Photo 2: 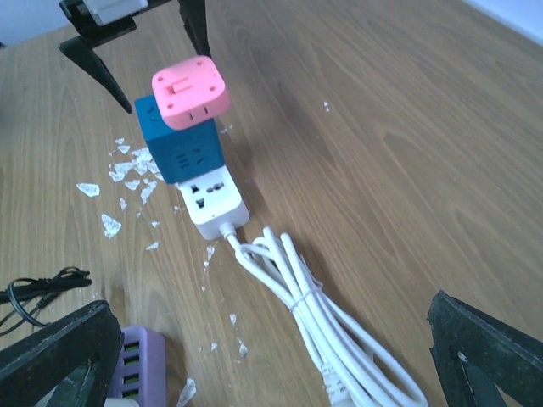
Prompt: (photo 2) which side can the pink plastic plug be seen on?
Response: left

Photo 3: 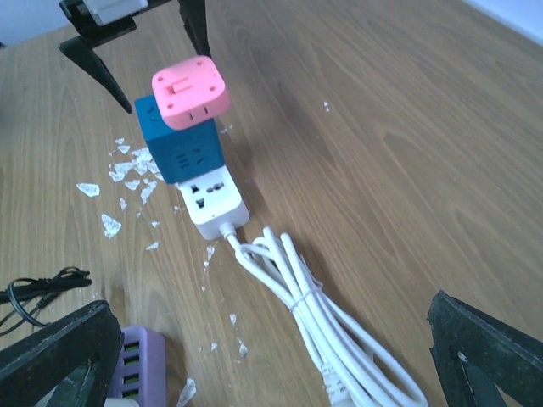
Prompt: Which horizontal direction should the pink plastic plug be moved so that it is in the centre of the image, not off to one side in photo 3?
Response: right

